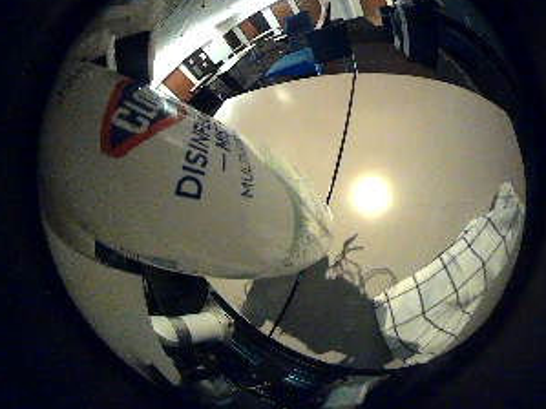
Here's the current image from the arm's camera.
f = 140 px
**Depth to pixel (367, 201), please.**
approx. 0.23 m

**Pixel (300, 280) vs pixel (269, 57): is the first one nearer the camera?**
yes

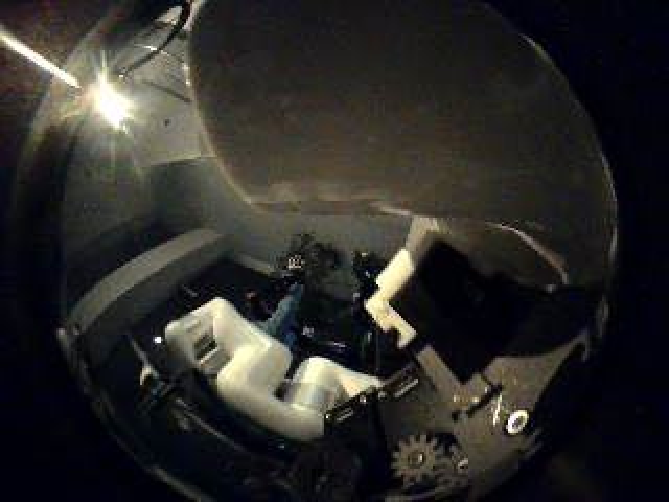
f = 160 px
**Depth to pixel (243, 258), please.**
approx. 2.78 m

**Pixel (237, 272) vs pixel (195, 264): is the first one nearer the camera?**
no

